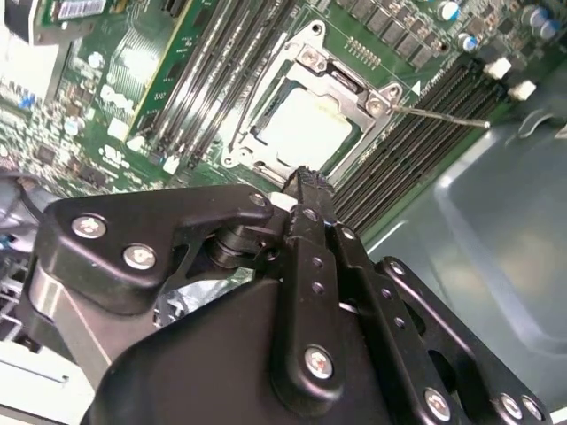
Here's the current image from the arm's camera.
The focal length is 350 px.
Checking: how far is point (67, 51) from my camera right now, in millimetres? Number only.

194

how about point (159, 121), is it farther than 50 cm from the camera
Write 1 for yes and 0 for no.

0

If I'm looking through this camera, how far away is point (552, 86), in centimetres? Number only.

18.7

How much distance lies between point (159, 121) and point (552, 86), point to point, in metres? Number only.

0.221

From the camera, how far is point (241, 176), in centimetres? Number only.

23.5

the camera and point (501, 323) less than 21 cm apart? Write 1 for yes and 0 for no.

1

